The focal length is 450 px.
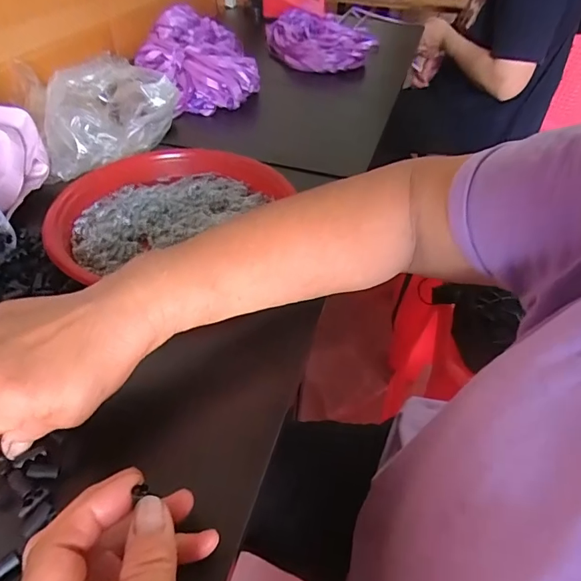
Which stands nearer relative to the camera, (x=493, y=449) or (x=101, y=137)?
(x=493, y=449)

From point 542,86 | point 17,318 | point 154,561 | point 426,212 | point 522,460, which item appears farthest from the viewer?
point 542,86

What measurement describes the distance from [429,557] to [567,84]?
1657 mm

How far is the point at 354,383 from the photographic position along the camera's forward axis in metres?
1.19

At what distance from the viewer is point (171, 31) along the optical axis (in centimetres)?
74.6

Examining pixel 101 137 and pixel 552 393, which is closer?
pixel 552 393

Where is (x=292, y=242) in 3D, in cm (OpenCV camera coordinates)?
(0.1, -3.2, 29.5)

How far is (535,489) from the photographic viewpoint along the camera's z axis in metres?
0.20

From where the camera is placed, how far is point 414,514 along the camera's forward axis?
29.7 centimetres

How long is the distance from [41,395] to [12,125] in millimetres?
374

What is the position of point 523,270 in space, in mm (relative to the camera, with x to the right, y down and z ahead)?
(146, -13, 279)

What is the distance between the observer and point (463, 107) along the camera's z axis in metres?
1.08

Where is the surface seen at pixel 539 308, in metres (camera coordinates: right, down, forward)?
(0.156, 0.011, 0.278)

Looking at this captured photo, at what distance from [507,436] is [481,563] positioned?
6.2 cm

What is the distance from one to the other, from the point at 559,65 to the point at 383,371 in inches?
34.22

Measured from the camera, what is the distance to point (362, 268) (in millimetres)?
327

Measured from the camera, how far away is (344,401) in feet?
3.87

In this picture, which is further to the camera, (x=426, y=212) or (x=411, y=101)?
(x=411, y=101)

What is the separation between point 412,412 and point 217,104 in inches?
20.24

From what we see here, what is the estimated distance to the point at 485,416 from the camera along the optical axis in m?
0.25

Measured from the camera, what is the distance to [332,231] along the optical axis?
305 mm

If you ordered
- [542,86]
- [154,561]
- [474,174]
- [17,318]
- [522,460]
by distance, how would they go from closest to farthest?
1. [154,561]
2. [522,460]
3. [17,318]
4. [474,174]
5. [542,86]

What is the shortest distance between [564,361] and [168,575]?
205mm
